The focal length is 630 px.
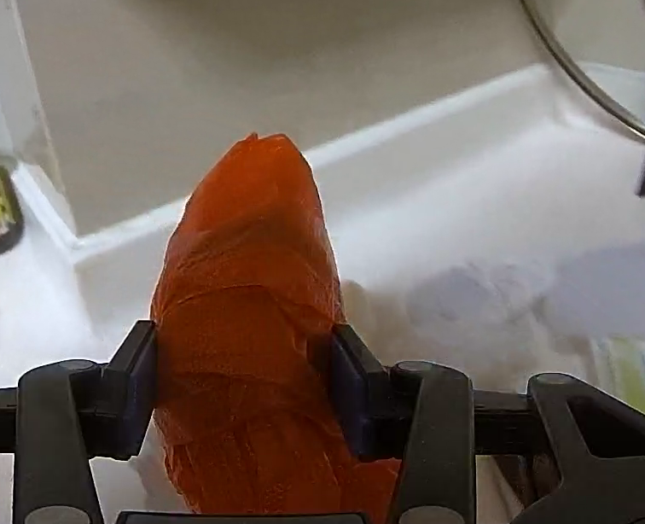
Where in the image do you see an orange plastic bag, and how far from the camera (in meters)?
[250, 278], 0.138 meters

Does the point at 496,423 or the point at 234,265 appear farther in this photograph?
the point at 234,265

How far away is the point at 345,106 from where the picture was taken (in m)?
0.43

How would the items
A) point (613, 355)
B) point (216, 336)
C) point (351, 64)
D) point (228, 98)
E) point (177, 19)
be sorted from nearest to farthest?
1. point (216, 336)
2. point (613, 355)
3. point (177, 19)
4. point (228, 98)
5. point (351, 64)

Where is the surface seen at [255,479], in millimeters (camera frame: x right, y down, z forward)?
(-12, 42, 119)

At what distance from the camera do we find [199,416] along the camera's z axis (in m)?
0.12

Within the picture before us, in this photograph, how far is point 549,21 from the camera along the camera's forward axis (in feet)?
1.73

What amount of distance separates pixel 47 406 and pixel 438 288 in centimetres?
22.9

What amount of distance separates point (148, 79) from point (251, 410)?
270 mm

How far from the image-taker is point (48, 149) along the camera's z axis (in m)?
0.33

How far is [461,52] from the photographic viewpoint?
484 millimetres

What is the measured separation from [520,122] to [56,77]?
39.2 cm

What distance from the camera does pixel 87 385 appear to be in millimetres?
98

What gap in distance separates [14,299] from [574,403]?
0.41m

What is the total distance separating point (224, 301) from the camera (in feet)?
0.44

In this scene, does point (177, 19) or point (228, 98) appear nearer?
point (177, 19)

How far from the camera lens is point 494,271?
29.7 cm

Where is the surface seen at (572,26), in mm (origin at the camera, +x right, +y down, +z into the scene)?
(236, -208, 529)
